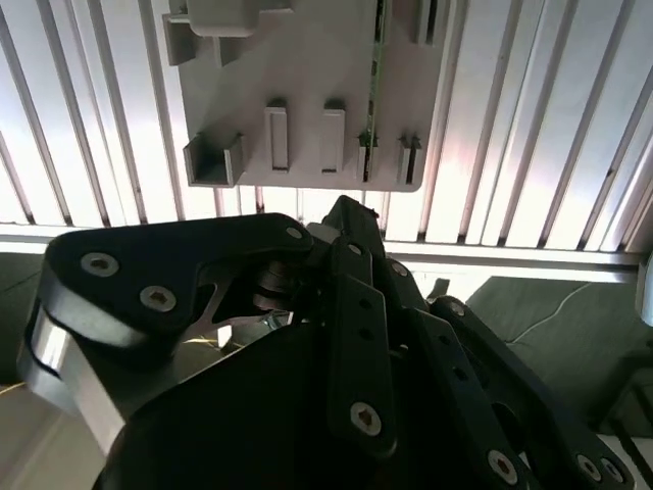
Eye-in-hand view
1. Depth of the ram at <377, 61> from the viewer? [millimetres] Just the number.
304
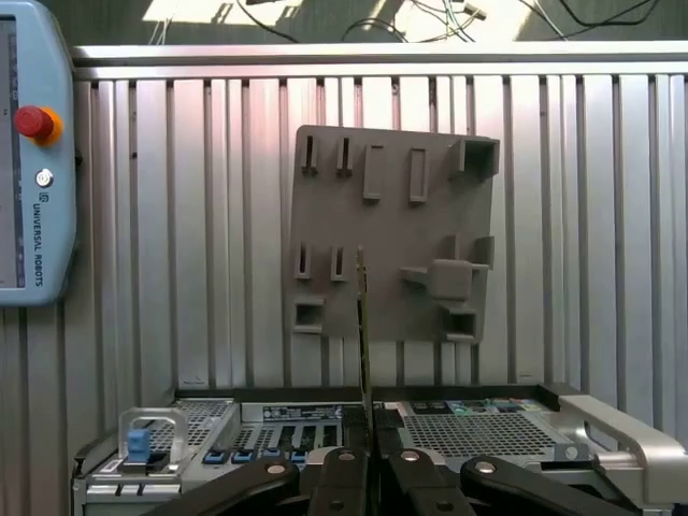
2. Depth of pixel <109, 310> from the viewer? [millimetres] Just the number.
444
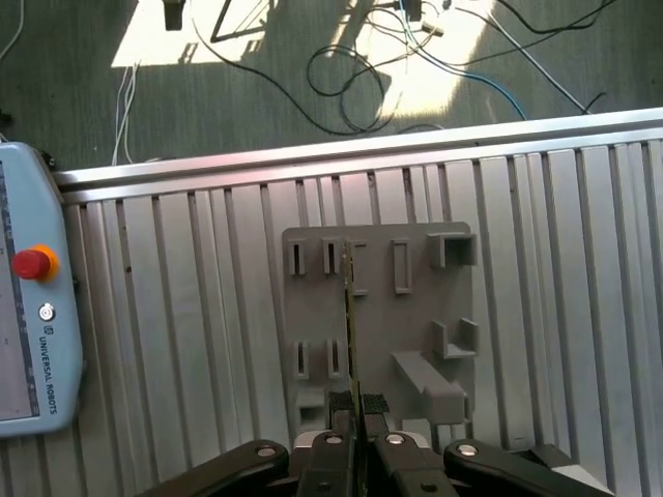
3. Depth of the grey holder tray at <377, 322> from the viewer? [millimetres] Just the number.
449
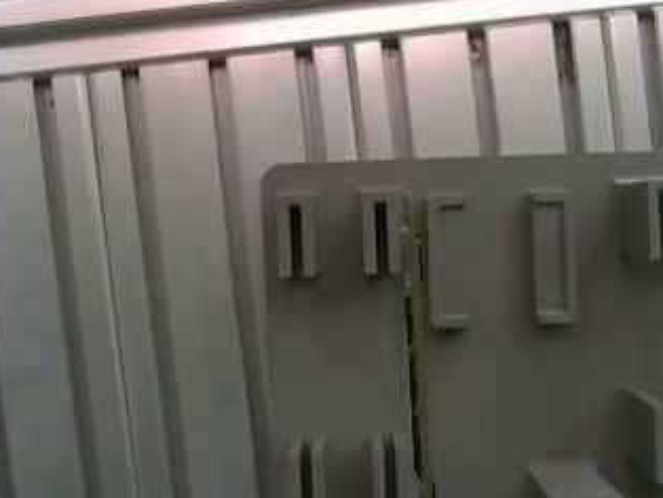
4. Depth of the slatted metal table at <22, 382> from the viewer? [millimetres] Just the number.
388
